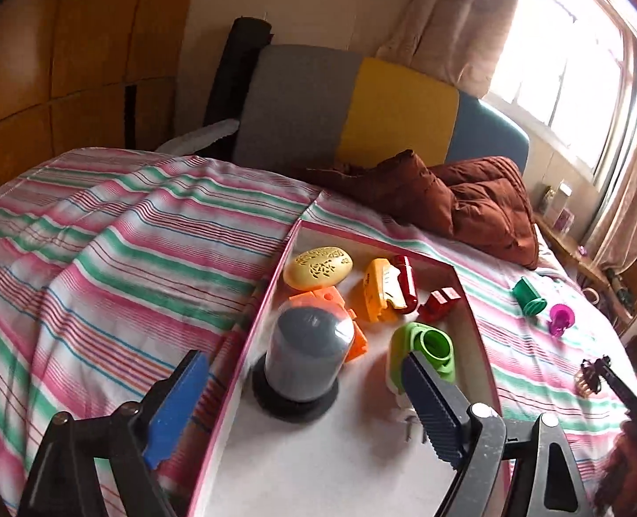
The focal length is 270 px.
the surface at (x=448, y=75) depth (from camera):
770 mm.
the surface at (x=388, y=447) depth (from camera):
141 mm.
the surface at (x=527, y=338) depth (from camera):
278 mm.
